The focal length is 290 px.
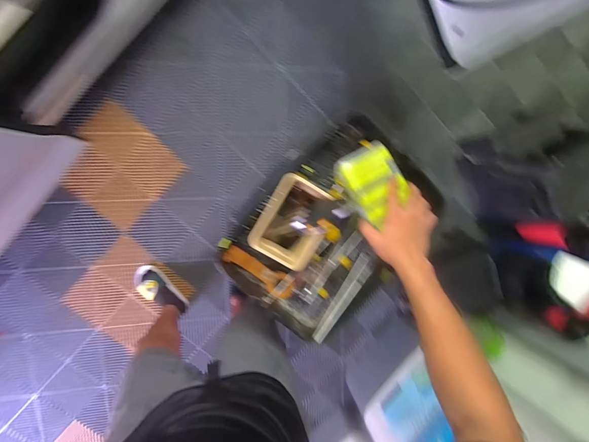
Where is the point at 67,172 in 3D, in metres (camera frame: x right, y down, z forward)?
(-0.877, -0.189, 1.108)

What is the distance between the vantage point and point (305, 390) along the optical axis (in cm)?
140.5

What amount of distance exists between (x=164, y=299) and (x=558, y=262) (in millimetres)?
1623

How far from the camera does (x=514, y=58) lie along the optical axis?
141.0cm

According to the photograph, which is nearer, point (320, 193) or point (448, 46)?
point (320, 193)

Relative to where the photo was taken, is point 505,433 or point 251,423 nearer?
point 505,433

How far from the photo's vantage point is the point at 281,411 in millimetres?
480

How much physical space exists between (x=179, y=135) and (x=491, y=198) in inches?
55.97

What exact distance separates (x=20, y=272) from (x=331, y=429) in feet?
4.910

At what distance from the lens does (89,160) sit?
44.99 inches

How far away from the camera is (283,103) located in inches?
49.20

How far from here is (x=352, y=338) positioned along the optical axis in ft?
4.657

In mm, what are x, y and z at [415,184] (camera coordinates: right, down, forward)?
(246, -75, 585)

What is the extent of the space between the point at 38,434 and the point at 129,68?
160.5 centimetres

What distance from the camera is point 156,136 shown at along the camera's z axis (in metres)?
1.190

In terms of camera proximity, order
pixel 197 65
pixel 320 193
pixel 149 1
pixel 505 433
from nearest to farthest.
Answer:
pixel 505 433 < pixel 320 193 < pixel 149 1 < pixel 197 65

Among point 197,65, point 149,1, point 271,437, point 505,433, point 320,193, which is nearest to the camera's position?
point 505,433

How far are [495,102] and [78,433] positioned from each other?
248.6 cm

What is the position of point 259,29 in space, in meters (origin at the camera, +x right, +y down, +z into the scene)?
(-0.151, -0.823, 1.232)

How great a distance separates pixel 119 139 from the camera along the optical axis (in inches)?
45.50

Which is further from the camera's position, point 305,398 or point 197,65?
point 305,398

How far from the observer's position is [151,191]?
4.073ft

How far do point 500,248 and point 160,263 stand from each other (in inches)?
61.69
